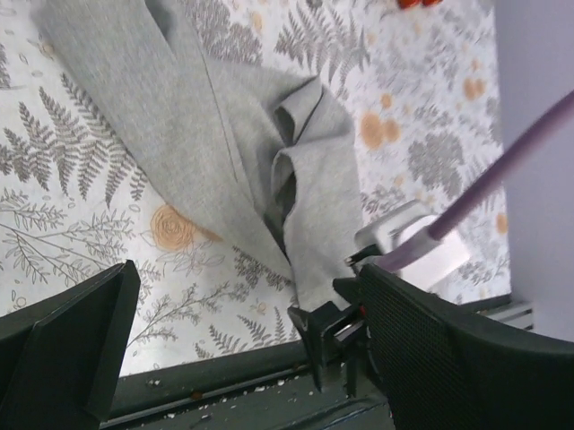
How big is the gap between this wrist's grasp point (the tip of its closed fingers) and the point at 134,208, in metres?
0.180

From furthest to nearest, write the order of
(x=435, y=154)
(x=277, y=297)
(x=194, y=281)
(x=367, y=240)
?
(x=435, y=154) > (x=277, y=297) > (x=194, y=281) > (x=367, y=240)

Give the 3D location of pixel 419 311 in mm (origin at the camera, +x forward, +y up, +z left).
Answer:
(99, -24, -33)

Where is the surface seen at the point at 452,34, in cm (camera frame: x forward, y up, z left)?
(64.1, 28.9, -26.3)

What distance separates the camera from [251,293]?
0.359 metres

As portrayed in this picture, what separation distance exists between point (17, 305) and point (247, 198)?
0.624 feet

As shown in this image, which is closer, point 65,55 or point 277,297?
point 65,55

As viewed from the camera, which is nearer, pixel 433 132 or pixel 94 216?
pixel 94 216

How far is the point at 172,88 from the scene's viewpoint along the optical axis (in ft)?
0.957

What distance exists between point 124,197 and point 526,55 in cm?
79.1

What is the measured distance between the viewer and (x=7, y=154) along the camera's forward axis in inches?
9.43

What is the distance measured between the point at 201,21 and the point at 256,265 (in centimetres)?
23.0

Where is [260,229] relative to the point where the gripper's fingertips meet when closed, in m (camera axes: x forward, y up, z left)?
(0.199, 0.007, 0.009)

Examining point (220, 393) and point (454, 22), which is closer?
point (220, 393)

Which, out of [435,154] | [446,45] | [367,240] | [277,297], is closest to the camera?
[367,240]

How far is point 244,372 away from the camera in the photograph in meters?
0.351

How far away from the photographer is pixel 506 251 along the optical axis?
2.343 ft

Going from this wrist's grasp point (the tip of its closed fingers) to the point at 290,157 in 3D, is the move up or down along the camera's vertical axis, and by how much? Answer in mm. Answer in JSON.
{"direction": "up", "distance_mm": 68}

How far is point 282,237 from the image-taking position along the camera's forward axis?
369 mm

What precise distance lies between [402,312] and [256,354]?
0.277 m

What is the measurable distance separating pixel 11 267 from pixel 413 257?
0.250 meters

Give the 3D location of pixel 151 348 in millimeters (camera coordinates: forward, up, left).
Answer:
(293, -105, 107)

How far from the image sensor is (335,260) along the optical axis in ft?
1.276

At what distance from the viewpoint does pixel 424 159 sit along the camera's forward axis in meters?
0.563

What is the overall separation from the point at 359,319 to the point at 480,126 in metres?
0.558

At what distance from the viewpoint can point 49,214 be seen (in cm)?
25.4

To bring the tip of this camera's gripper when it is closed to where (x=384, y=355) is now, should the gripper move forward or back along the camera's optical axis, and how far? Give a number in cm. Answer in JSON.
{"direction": "back", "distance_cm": 2.4}
